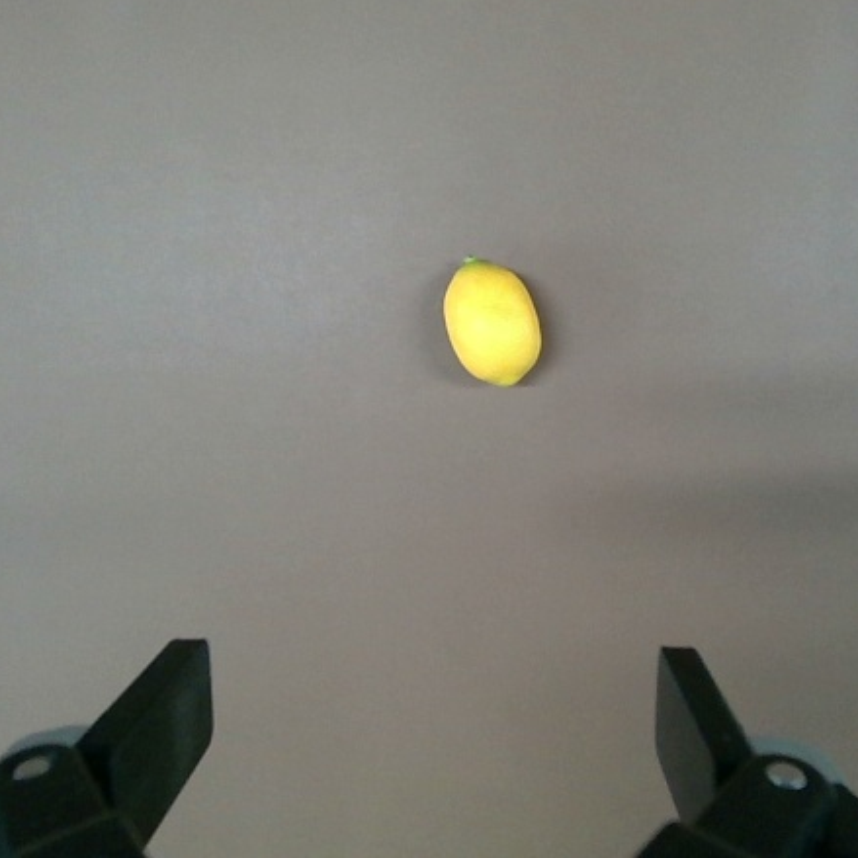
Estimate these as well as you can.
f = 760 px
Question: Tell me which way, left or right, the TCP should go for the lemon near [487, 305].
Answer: Right

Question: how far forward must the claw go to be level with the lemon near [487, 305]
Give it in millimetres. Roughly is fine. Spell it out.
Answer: Three hundred forty-seven millimetres

